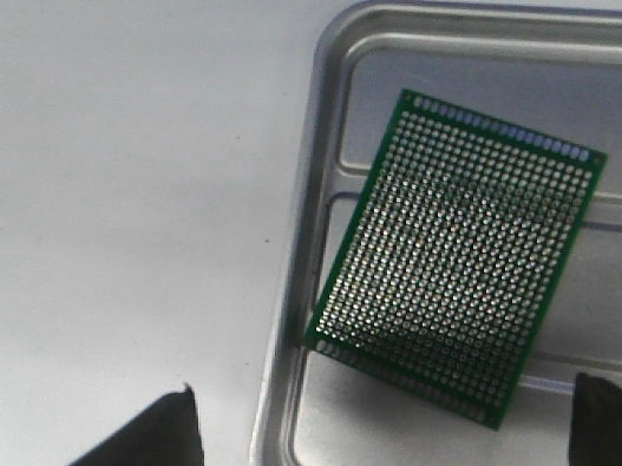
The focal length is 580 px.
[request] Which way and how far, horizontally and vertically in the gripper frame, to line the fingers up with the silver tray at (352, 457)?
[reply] 0.009 m left and 0.037 m down.
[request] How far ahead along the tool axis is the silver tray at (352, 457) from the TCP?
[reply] 0.038 m.
